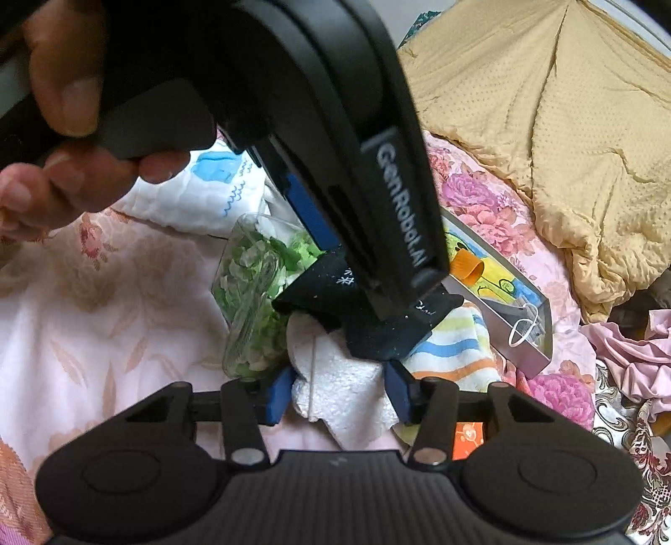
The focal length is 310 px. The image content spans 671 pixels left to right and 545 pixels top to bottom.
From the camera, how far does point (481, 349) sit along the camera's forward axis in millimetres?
182

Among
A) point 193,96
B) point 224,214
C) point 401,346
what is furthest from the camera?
point 224,214

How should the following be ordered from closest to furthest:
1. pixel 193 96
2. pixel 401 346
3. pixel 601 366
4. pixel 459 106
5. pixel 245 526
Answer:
pixel 245 526 < pixel 193 96 < pixel 401 346 < pixel 601 366 < pixel 459 106

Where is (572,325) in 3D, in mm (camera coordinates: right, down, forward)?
(462, 67, 488)

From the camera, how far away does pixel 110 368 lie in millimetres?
125

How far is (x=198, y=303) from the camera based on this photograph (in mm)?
201

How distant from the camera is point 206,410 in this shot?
83 mm

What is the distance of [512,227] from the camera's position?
1.936 ft

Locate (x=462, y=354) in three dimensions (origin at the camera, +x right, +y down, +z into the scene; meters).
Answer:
(0.076, 0.039, 0.179)

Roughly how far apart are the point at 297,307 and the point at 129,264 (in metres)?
0.123

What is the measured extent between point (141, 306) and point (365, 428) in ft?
0.499

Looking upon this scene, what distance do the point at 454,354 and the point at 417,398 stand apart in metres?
0.096

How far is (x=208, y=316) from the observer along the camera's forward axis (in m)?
0.201

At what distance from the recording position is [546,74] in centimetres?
66.1

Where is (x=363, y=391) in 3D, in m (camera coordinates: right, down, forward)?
(0.012, 0.052, 0.155)

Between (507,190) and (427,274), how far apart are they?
2.332 ft

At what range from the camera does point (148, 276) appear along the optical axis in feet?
0.582

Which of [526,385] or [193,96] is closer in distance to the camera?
[193,96]

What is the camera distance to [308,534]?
36 mm

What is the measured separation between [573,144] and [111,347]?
1.076 metres

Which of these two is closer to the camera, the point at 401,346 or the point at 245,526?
the point at 245,526

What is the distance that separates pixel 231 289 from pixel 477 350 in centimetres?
16.8

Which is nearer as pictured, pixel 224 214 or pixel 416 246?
pixel 416 246
